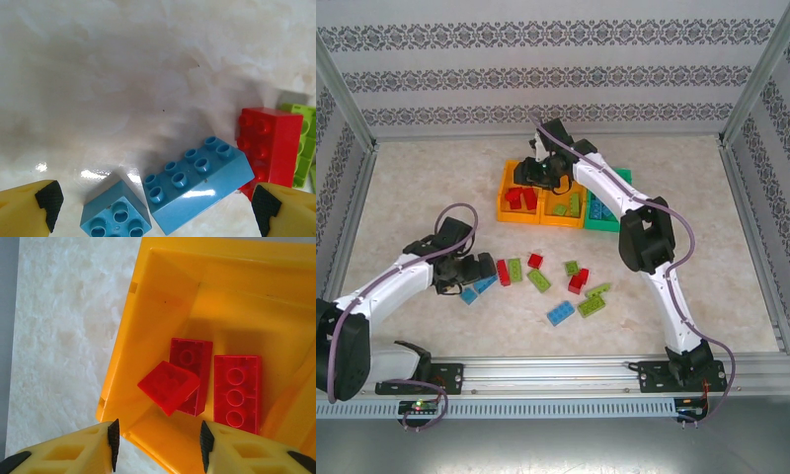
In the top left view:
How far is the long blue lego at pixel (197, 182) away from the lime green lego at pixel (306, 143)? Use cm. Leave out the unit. 10.1
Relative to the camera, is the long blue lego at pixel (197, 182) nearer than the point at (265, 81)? Yes.
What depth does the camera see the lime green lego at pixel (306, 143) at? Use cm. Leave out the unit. 14.8
